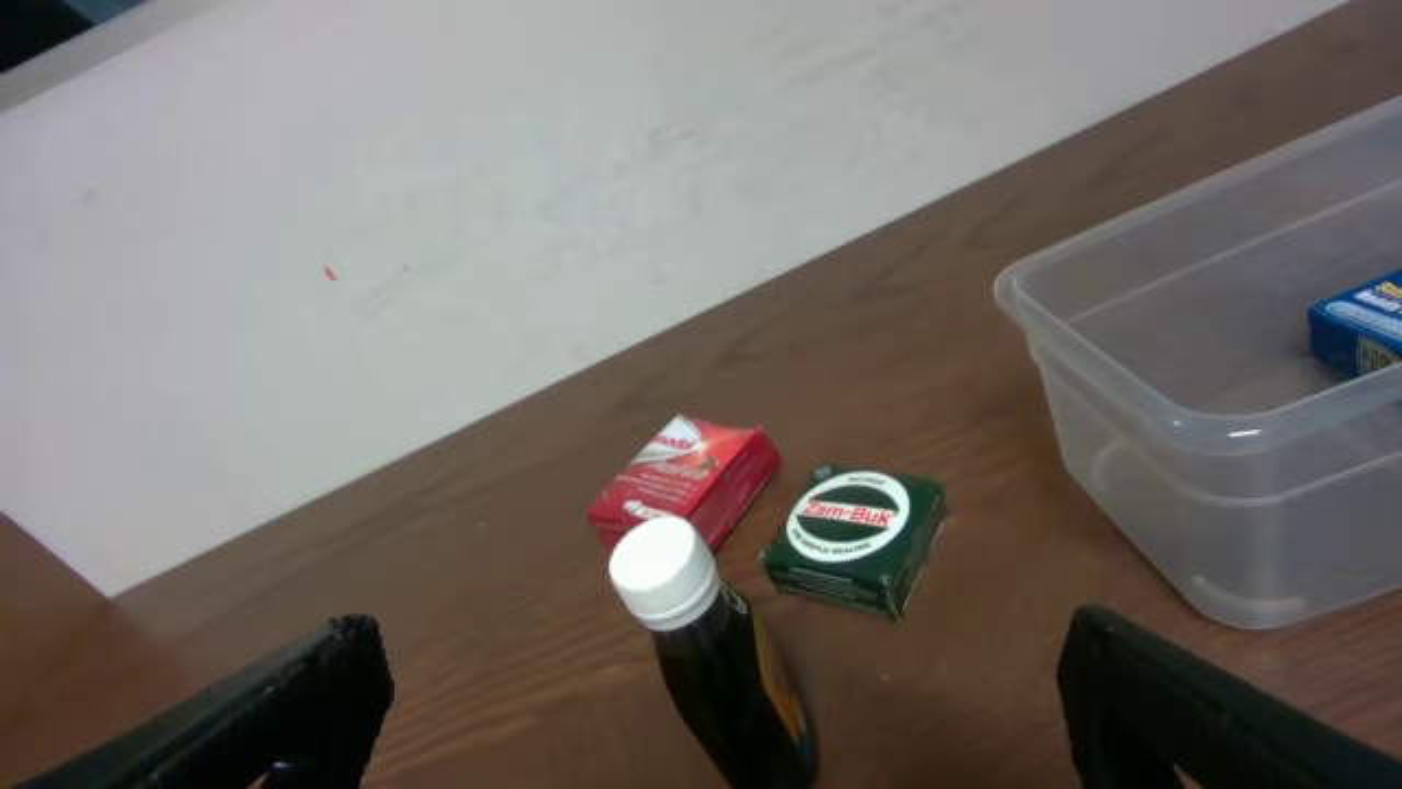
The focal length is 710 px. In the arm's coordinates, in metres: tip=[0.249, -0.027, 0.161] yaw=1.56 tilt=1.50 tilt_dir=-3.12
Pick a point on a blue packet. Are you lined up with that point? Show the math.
Blue packet: at (1354, 318)
Where the gripper would land if it went straight down: below the picture
Error right in the picture ≈ 0.226 m
Error up in the picture ≈ 0.194 m
Picture right, in the arm's axes = (cos(yaw), sin(yaw)) = (cos(1.56), sin(1.56)) = (0.011, 1.000)
Picture up, in the arm's axes = (-sin(yaw), cos(yaw)) = (-1.000, 0.011)
Move = error right * picture right + error up * picture up = 0.226 * (0.011, 1.000) + 0.194 * (-1.000, 0.011) = (-0.192, 0.228) m
New position = tip + move = (0.249, -0.027) + (-0.192, 0.228) = (0.057, 0.201) m
Length of the move = sqrt((-0.192)^2 + 0.228^2) = 0.298 m
Lined up (within 0.02 m)? 0.298 >= 0.02, so no
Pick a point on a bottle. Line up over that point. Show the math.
Bottle: at (737, 702)
Where the gripper would land if it went straight down: below the picture
Error right in the picture ≈ -0.035 m
Error up in the picture ≈ 0.079 m
Picture right, in the arm's axes = (cos(yaw), sin(yaw)) = (cos(1.56), sin(1.56)) = (0.011, 1.000)
Picture up, in the arm's axes = (-sin(yaw), cos(yaw)) = (-1.000, 0.011)
Move = error right * picture right + error up * picture up = -0.035 * (0.011, 1.000) + 0.079 * (-1.000, 0.011) = (-0.079, -0.034) m
New position = tip + move = (0.249, -0.027) + (-0.079, -0.034) = (0.170, -0.061) m
Length of the move = sqrt((-0.079)^2 + (-0.034)^2) = 0.086 m
Lined up to begin with (within 0.02 m)? 0.086 >= 0.02, so no
